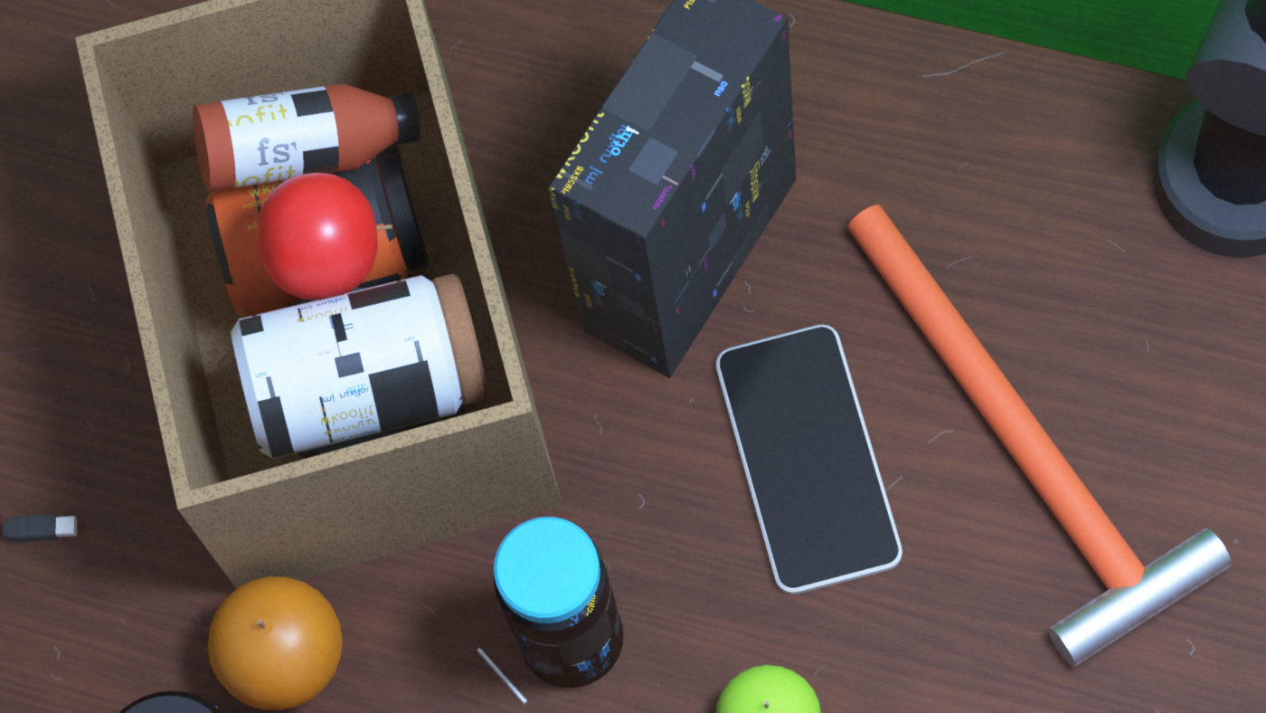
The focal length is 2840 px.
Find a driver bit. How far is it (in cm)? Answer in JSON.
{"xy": [502, 675], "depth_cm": 167.3}
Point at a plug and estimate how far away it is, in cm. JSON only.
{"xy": [39, 527], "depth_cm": 171.8}
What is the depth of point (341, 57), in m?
1.743
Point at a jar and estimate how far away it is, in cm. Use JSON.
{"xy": [558, 602], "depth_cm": 153.2}
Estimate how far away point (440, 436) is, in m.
1.551
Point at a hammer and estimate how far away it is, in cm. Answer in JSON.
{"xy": [1042, 462], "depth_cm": 167.1}
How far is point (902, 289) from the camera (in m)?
1.720
